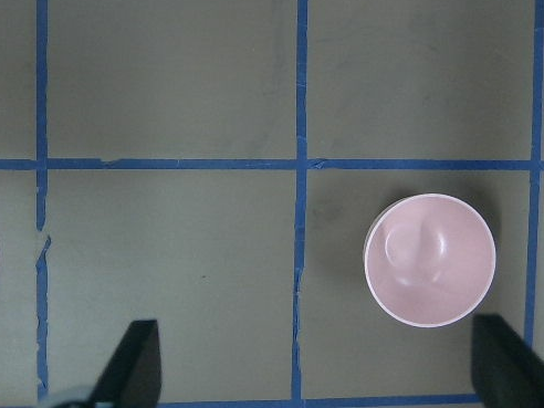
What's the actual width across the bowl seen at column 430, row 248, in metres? 0.116 metres.
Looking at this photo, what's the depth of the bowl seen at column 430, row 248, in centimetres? 50.3 centimetres.
